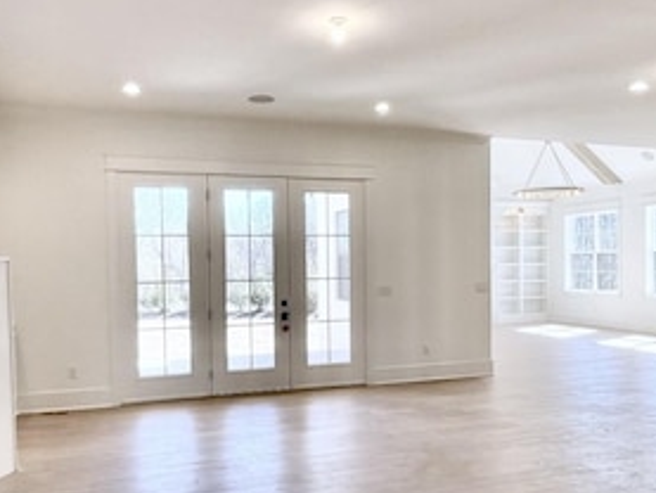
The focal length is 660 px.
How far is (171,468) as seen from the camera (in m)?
4.13

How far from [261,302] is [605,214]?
8177 millimetres

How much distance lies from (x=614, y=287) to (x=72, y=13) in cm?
1058

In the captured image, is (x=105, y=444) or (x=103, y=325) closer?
(x=105, y=444)

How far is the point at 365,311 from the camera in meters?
6.96

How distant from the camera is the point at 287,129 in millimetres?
6720

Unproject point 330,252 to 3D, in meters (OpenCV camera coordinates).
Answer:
(0.03, 0.08, 6.87)

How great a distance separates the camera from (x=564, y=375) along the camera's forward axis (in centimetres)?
728

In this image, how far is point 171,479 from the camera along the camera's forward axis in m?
3.90

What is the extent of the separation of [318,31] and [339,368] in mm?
3771

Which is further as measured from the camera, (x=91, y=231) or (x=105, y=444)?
(x=91, y=231)

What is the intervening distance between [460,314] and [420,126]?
83.3 inches

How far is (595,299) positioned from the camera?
480 inches

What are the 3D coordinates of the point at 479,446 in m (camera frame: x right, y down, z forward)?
(1.05, 1.40, 4.48)

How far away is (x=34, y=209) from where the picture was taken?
5882 mm

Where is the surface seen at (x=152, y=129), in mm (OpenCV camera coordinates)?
(-1645, -1082, 6265)

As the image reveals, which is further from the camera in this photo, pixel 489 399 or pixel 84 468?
pixel 489 399

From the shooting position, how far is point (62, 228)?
5950 millimetres

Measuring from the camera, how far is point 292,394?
645cm

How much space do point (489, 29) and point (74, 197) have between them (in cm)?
387

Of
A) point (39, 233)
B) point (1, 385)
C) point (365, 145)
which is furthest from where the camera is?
point (365, 145)

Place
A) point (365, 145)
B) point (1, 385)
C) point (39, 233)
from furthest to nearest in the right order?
point (365, 145) > point (39, 233) > point (1, 385)

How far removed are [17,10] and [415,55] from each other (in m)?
2.54
